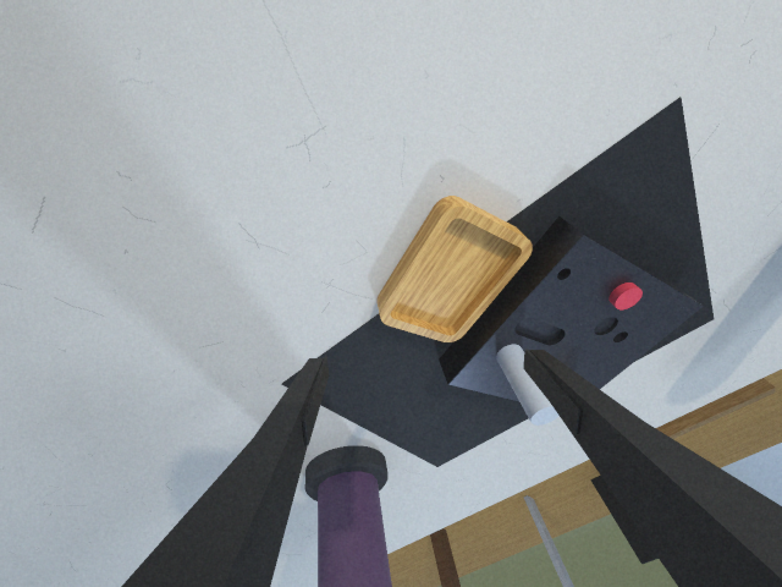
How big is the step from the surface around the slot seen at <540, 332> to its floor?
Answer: 0.5 centimeters
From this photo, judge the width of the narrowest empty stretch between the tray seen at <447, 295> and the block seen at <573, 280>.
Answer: 1.1 centimeters
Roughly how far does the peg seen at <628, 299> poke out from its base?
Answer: 0.7 centimeters
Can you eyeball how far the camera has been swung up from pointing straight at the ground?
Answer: 39°
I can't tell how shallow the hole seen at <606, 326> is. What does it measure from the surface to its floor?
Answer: 0.3 centimeters
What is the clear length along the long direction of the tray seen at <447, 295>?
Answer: 8.3 centimeters
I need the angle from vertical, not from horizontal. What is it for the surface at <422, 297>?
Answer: 90°
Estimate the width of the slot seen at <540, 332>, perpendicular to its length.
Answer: 1.7 centimeters
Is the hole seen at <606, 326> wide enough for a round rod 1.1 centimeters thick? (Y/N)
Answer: Y
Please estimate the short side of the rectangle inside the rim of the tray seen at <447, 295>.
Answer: 5.8 centimeters
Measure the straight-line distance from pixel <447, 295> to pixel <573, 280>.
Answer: 8.5 centimeters
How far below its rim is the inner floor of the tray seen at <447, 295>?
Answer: 0.9 centimeters
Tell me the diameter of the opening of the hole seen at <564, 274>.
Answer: 0.9 centimeters
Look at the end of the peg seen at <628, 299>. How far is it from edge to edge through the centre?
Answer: 2.0 centimeters
